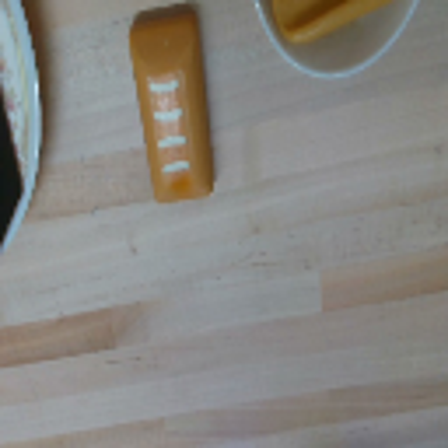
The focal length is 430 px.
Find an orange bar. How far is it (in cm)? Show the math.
Location: (173, 103)
Edge pixels: (141, 107), (203, 99)
Size in the image = sqrt((203 - 141)^2 + (107 - 99)^2) = 63 px
True size ≈ 4.1 cm
Depth = focal length * true size / size in the image = 430 * 4.1 / 63 = 28.0 cm
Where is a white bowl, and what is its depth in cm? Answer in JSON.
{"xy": [337, 57], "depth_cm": 27.3}
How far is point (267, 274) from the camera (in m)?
0.356
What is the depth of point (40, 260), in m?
0.346
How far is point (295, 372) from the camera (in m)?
0.389
